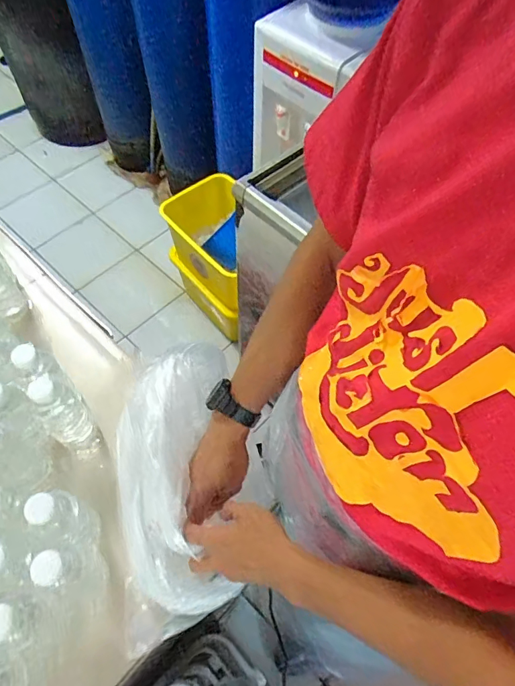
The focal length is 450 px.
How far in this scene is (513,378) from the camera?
0.705 ft

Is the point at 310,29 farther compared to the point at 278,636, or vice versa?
the point at 278,636

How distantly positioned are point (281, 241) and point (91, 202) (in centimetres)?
147.8

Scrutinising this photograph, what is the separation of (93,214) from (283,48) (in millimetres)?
1304

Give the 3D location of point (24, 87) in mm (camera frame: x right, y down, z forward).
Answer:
(-1075, -1180, 2062)

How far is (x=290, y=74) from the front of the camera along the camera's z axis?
1.063m

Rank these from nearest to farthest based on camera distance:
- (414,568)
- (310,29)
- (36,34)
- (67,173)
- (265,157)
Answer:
1. (414,568)
2. (310,29)
3. (265,157)
4. (36,34)
5. (67,173)

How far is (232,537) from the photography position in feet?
1.603

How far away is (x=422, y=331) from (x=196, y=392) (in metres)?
0.381

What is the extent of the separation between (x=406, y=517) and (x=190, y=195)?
135.2cm

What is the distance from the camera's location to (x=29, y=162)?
86.39 inches

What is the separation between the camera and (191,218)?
1.513 meters

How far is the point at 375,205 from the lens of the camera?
0.976ft

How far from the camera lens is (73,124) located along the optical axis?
222.5 cm

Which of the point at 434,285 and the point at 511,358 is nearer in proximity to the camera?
the point at 511,358

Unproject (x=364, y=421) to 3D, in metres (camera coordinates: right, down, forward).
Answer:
(0.077, 0.057, 0.321)

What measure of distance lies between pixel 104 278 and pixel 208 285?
569 millimetres

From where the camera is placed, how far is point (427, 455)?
0.951ft

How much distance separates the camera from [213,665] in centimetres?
105.9

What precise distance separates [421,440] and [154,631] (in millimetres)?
468

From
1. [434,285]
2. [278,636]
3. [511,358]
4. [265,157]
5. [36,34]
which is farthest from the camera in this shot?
[36,34]

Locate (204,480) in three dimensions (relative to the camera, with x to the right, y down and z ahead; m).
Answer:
(-0.063, 0.165, 0.535)

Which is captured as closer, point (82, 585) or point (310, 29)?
point (82, 585)
